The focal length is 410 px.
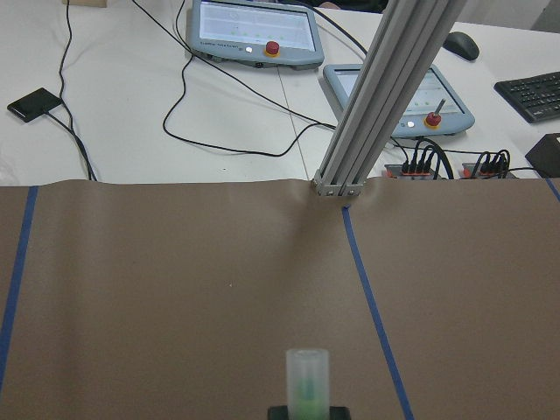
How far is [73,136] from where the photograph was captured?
2.267 ft

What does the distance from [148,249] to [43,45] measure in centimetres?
59.3

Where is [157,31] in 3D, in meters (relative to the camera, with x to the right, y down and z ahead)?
(-0.275, -0.404, 0.907)

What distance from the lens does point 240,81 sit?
86.2 cm

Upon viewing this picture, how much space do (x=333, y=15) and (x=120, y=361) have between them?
1.017m

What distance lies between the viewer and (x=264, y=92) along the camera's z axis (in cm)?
85.8

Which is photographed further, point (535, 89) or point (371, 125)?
point (535, 89)

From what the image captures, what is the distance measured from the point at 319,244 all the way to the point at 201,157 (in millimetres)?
301

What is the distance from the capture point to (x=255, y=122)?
80.1cm

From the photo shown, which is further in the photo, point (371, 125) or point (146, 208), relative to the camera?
point (146, 208)

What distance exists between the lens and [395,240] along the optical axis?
0.563 meters

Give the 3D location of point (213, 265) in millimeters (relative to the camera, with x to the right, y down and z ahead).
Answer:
(-79, 65, 487)

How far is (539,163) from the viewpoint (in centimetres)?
87.2

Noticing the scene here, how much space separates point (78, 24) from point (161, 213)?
1.996 ft

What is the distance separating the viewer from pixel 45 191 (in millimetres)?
499

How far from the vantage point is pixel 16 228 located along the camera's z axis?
46.5 cm

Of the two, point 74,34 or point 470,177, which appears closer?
point 470,177

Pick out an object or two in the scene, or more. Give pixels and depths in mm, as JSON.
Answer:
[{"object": "aluminium post", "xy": [385, 96], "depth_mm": 444}]
